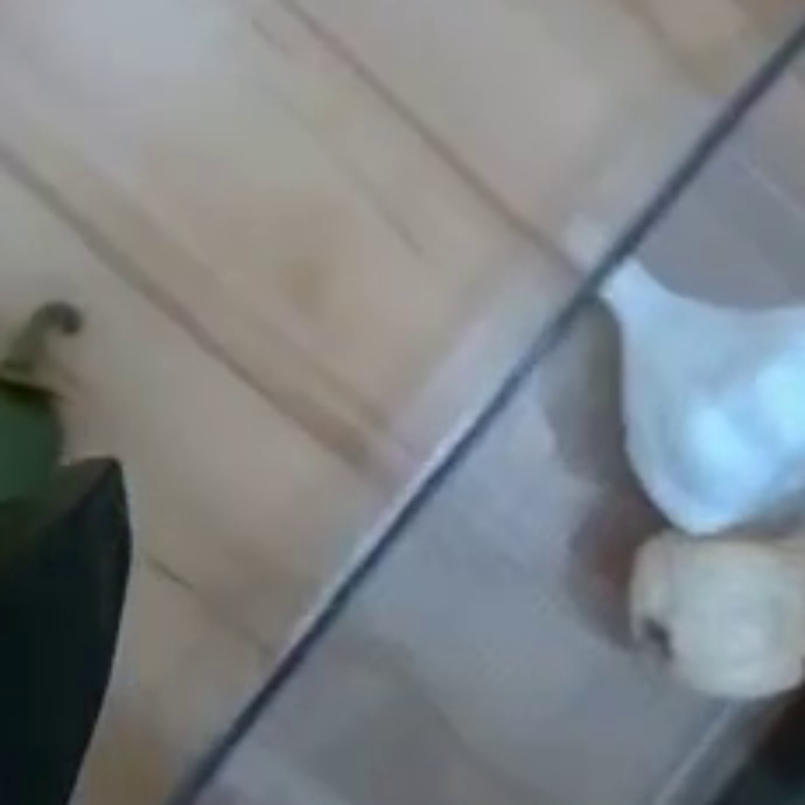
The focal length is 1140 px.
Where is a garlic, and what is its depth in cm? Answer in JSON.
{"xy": [750, 383], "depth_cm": 23.5}
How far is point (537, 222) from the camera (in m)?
0.275
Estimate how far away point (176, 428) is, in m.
0.258
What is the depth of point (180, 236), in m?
0.256
